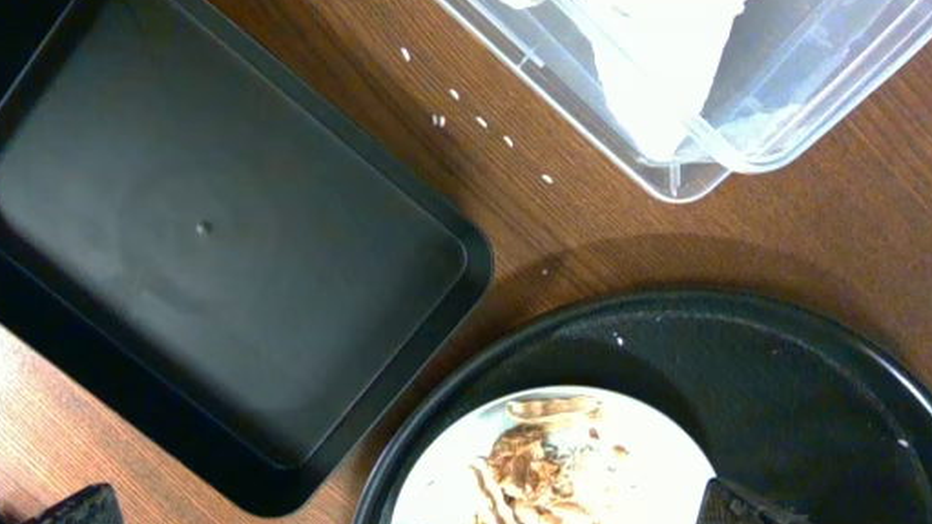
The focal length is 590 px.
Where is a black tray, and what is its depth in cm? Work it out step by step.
Position in the image: (115, 174)
Endpoints: (60, 366), (285, 71)
Size in pixels = √((285 − 60)² + (366 − 71)²) = 371 px
True size ≈ 19.4 cm
Distance from the camera = focal length × true size / size in pixels = 590 × 19.4 / 371 = 30.9 cm
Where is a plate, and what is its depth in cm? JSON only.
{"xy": [662, 468], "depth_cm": 33.0}
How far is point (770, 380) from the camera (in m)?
0.329
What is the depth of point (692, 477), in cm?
32.7
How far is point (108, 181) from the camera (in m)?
0.322
